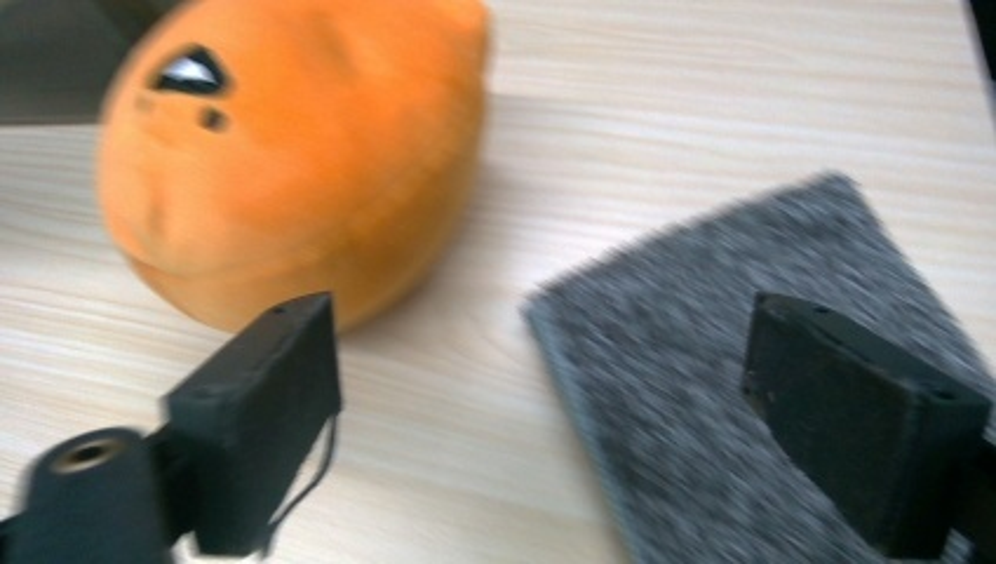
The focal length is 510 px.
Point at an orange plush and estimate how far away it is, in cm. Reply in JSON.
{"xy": [292, 153], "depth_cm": 13.7}
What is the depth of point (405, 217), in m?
0.157
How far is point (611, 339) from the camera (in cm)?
17.8
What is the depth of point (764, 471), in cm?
15.4
